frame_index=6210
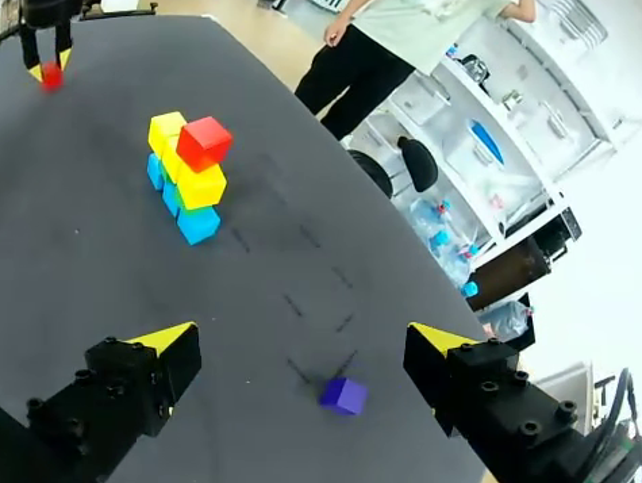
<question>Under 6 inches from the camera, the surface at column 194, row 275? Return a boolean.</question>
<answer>false</answer>
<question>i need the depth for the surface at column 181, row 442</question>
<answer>about 7 inches</answer>
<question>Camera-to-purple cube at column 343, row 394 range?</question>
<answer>about 10 inches</answer>
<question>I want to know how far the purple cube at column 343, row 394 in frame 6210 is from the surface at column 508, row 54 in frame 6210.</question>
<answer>about 76 inches</answer>
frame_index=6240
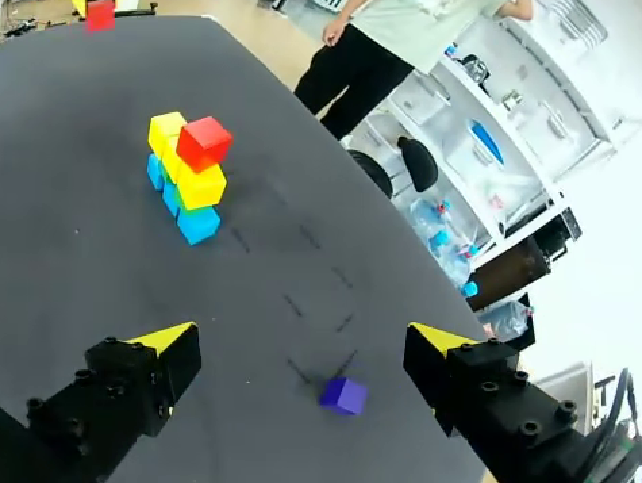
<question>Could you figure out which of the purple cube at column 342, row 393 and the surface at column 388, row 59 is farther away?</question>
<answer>the surface at column 388, row 59</answer>
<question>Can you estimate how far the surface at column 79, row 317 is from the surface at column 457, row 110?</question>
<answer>about 74 inches</answer>
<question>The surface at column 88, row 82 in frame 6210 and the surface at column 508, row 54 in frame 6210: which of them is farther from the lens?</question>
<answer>the surface at column 508, row 54 in frame 6210</answer>
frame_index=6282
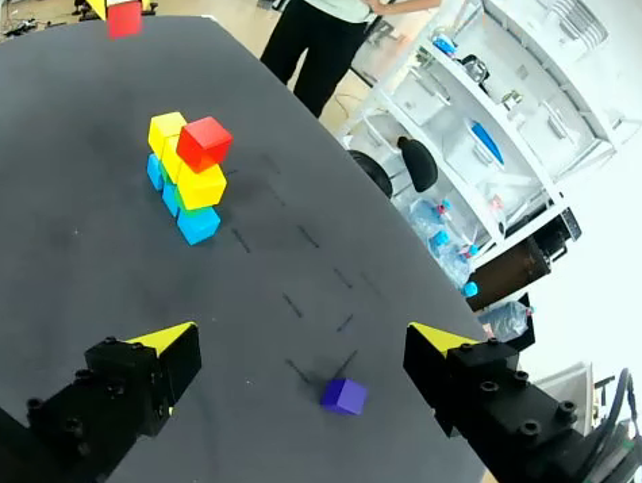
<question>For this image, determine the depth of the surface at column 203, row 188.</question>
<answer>about 8 inches</answer>
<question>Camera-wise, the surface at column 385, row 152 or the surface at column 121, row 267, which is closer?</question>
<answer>the surface at column 121, row 267</answer>
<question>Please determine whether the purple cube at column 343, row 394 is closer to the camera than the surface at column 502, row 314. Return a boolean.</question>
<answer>true</answer>
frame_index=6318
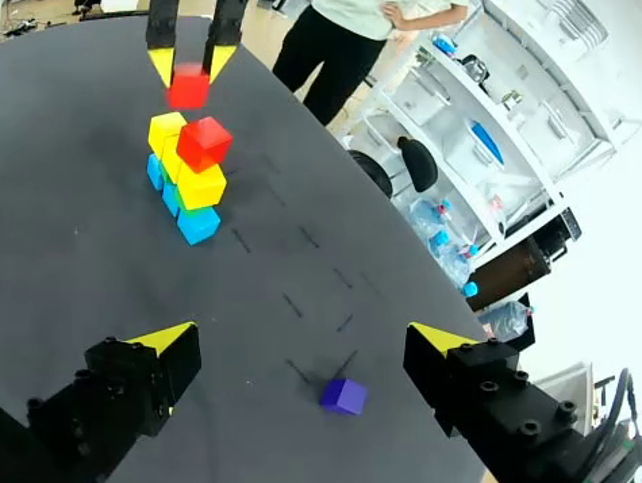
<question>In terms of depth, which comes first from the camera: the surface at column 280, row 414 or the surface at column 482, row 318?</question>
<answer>the surface at column 280, row 414</answer>
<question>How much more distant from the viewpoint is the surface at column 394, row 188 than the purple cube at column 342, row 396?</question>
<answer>about 44 inches</answer>
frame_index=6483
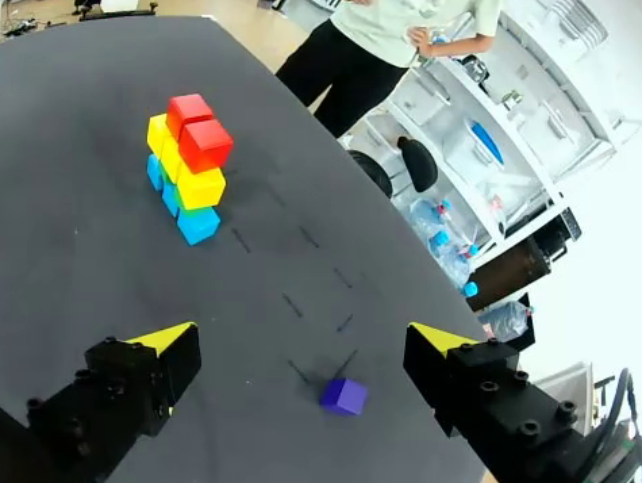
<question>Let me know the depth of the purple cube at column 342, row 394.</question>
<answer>about 10 inches</answer>
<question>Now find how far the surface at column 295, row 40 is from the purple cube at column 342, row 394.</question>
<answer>about 137 inches</answer>
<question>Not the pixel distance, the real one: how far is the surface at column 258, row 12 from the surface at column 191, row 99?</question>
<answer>about 148 inches</answer>
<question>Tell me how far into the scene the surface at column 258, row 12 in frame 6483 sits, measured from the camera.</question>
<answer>about 106 inches</answer>
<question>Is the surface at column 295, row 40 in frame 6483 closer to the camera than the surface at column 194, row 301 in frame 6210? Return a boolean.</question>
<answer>false</answer>
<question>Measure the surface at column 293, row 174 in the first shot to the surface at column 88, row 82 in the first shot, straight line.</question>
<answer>about 14 inches</answer>
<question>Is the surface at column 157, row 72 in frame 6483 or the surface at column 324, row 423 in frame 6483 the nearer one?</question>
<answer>the surface at column 324, row 423 in frame 6483</answer>
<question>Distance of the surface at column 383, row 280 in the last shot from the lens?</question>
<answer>about 16 inches</answer>
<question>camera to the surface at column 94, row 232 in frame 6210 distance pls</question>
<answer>about 8 inches</answer>
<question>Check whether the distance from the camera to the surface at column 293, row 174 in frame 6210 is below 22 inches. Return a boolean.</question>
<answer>true</answer>
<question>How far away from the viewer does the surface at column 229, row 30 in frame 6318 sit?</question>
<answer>about 7 inches</answer>
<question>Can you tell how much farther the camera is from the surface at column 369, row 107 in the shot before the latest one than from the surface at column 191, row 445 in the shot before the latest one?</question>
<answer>about 52 inches</answer>
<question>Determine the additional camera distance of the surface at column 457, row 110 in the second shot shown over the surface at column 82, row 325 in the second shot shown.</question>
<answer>about 51 inches</answer>
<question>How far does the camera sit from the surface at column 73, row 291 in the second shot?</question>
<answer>about 7 inches</answer>
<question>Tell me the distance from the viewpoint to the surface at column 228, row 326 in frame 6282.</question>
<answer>about 10 inches</answer>
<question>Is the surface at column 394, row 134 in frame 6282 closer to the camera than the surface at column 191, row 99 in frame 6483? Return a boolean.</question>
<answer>false</answer>
